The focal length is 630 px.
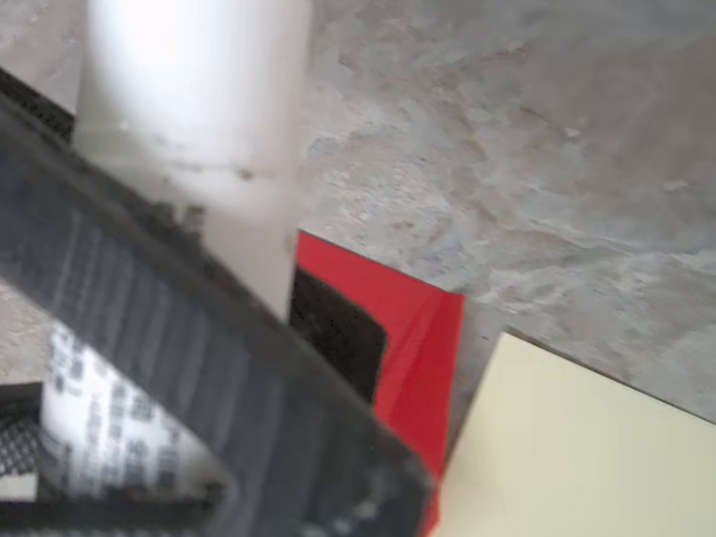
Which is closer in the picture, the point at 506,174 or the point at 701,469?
the point at 701,469

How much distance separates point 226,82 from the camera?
0.199 feet

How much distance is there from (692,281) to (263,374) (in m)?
0.40

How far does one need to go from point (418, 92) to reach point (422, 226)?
0.293ft

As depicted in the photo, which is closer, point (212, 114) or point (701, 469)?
point (212, 114)

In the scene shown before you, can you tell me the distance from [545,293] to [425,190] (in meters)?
0.08

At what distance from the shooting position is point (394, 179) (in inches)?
17.15

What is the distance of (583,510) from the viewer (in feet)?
1.23

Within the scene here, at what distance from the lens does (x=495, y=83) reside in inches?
17.85

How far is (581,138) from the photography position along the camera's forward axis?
0.44 meters

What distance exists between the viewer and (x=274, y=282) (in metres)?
0.07

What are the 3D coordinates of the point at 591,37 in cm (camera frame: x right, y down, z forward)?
(13.1, -13.4, 46.0)

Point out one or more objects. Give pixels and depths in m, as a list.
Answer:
- white glue stick (190, 81): 0.059 m

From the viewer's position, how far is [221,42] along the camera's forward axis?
60 mm

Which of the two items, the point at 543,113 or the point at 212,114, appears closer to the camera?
the point at 212,114

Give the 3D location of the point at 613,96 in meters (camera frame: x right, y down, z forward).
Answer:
(0.137, -0.096, 0.447)

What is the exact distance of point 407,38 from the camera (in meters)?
0.47

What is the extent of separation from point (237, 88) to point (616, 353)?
0.37 meters
